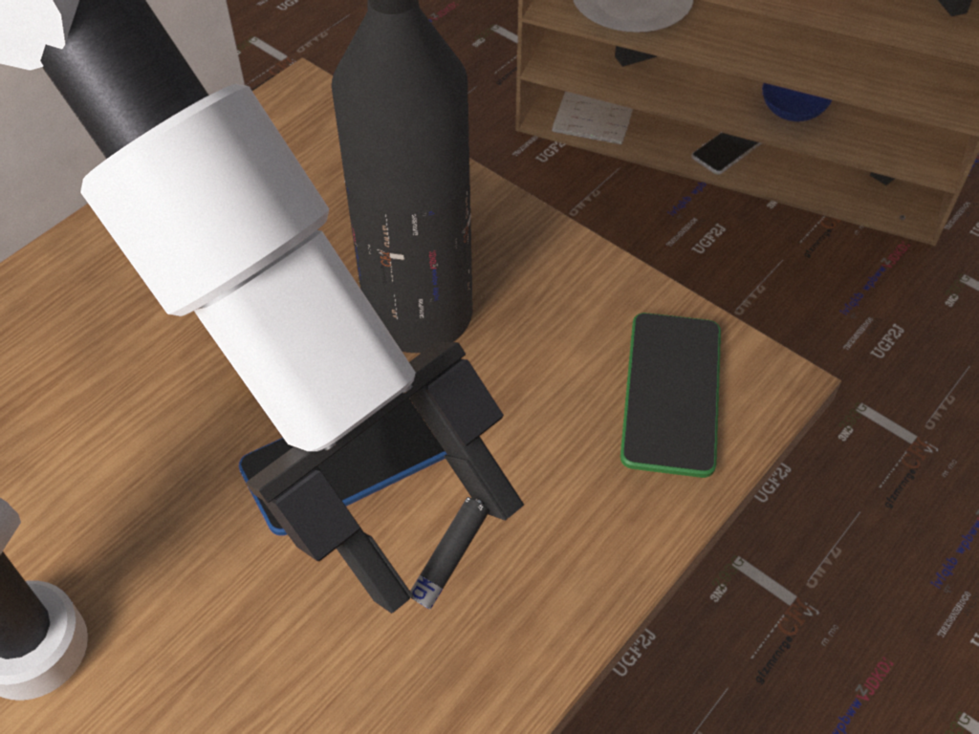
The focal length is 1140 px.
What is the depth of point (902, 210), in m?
2.147
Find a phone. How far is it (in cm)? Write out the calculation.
Location: (672, 396)
Edges: (627, 390), (718, 399)
Apparent span = √((718 - 627)² + (399 - 390)²) = 91 px
Real span ≈ 6.9 cm
Depth = focal length · real span / apparent span = 1140 · 6.9 / 91 = 86.4 cm
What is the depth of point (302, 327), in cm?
38.6
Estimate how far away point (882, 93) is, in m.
1.947
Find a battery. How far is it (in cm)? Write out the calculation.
Location: (449, 552)
Edges: (419, 602), (480, 499)
Apparent span = √((480 - 419)² + (602 - 499)²) = 120 px
Real span ≈ 4.5 cm
Depth = focal length · real span / apparent span = 1140 · 4.5 / 120 = 42.8 cm
